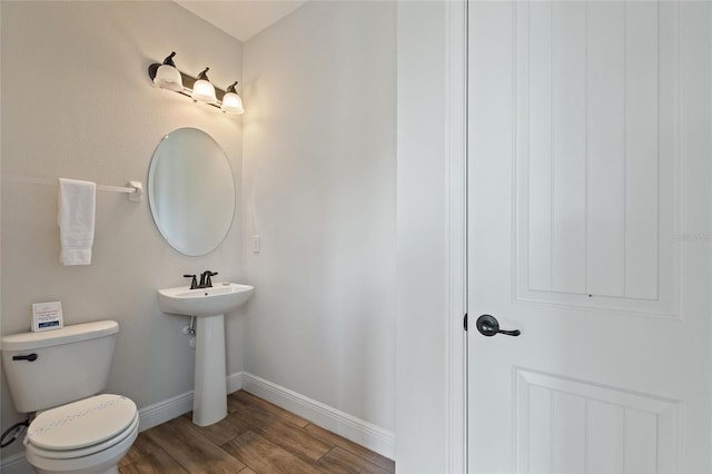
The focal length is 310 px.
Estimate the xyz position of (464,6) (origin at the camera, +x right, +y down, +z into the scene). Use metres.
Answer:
(0.37, -0.78, 1.06)

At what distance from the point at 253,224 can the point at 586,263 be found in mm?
2087

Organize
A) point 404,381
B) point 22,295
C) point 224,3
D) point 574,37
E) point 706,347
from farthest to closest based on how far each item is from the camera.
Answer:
point 224,3 > point 22,295 > point 404,381 > point 574,37 > point 706,347

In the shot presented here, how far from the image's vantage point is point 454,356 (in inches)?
42.5

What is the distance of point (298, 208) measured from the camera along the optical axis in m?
2.09

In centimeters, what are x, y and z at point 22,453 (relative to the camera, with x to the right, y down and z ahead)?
(-160, 104, 150)

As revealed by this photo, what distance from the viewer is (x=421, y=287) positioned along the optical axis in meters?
1.15

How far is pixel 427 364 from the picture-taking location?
44.6 inches

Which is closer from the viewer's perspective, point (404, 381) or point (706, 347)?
point (706, 347)

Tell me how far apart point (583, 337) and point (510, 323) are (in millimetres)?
189

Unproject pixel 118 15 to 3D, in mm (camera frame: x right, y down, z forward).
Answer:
(-1384, -1293, 1820)

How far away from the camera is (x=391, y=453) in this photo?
65.1 inches

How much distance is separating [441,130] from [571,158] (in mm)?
402

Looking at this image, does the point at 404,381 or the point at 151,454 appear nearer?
the point at 404,381

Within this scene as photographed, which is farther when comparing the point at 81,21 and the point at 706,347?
the point at 81,21

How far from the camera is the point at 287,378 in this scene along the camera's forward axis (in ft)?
7.05

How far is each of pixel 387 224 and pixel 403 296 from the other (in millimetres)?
564

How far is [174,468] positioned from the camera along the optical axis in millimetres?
1576

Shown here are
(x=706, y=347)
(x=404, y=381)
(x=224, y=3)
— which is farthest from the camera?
(x=224, y=3)

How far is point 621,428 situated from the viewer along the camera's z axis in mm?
853

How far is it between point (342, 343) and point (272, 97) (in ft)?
5.81

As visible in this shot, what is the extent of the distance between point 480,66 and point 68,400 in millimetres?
2297

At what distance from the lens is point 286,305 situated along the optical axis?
2.16 metres
